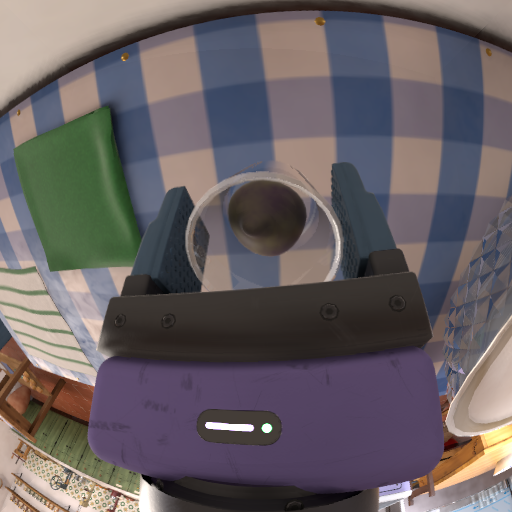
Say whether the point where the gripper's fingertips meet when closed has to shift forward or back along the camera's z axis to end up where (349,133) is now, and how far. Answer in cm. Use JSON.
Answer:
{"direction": "forward", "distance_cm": 9.1}

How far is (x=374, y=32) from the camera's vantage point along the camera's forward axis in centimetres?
16.5

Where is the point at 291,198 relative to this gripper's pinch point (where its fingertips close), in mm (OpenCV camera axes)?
(15, -3, 3)

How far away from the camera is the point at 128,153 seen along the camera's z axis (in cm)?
24.8

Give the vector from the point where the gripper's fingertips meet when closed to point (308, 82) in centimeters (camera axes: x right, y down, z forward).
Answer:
(4.4, -13.0, 7.2)

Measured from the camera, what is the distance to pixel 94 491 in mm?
2248

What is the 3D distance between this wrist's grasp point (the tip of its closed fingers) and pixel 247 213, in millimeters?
10

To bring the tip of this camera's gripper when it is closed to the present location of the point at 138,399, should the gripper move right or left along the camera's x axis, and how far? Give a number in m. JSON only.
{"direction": "left", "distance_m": 0.033}

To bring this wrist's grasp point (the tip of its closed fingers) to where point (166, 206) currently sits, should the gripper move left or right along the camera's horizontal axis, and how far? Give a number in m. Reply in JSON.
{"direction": "left", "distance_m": 0.043}

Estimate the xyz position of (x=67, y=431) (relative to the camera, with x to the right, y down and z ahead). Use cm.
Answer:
(-280.9, 261.5, 260.9)

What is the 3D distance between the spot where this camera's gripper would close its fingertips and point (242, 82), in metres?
0.15

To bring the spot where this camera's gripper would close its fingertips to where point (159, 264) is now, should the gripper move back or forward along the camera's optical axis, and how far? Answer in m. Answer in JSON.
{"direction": "back", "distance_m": 0.036}

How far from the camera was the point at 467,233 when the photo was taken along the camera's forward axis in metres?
0.25

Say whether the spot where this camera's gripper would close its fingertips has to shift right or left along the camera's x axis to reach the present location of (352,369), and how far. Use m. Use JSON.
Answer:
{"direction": "right", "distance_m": 0.018}

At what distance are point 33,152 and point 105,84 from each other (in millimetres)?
150

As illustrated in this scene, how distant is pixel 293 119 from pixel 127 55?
0.610 ft

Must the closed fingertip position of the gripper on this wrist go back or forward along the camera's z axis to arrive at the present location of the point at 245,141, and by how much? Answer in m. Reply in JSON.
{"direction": "forward", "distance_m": 0.106}

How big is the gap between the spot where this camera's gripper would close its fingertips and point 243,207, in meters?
0.01

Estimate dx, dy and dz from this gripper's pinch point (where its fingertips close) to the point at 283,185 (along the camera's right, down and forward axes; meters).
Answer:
(0.011, -0.011, 0.008)

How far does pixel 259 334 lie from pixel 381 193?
0.775 ft
